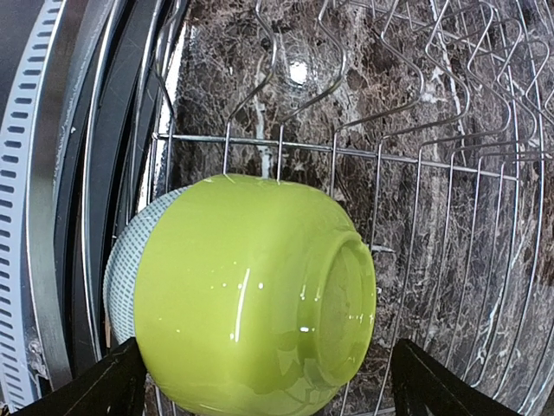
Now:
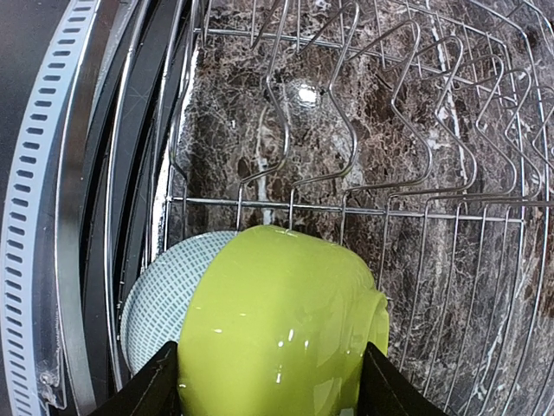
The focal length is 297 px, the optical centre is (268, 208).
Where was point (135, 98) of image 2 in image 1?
[131, 48]
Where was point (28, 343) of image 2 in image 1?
[17, 309]
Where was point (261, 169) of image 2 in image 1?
[259, 114]
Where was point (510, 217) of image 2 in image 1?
[506, 173]
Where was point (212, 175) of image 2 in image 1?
[209, 120]
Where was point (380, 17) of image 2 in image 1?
out of view
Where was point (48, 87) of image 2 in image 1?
[43, 42]
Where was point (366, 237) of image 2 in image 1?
[367, 185]
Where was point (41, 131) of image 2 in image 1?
[34, 85]
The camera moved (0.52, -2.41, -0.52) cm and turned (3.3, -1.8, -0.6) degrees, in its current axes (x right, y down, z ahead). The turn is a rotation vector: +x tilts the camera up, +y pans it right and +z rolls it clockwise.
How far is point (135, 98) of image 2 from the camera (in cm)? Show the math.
Match in image 1: (131, 48)
Lens distortion: too large to triangulate
Estimated depth ≈ 18.2 cm
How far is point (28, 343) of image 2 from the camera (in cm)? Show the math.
Match in image 1: (17, 309)
Lens distortion: too large to triangulate
Estimated depth ≈ 16.7 cm
